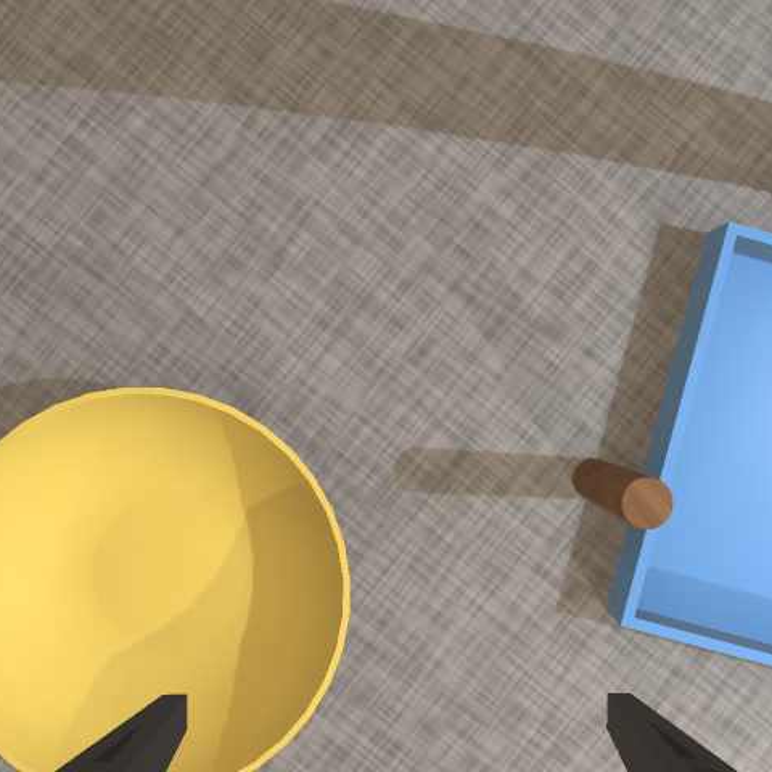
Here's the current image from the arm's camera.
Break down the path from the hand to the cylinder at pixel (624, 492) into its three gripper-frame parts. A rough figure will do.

9 cm to the right / 1 cm up / 17 cm forward.

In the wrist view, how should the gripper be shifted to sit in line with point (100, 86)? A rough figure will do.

15 cm to the left / 20 cm up.

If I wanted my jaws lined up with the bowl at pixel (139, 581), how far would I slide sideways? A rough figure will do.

13 cm to the left.

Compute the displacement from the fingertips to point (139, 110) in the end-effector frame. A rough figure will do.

13 cm to the left / 19 cm up / 26 cm forward.

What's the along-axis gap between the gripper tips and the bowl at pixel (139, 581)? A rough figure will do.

~25 cm.

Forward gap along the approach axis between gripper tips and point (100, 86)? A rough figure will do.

~26 cm.

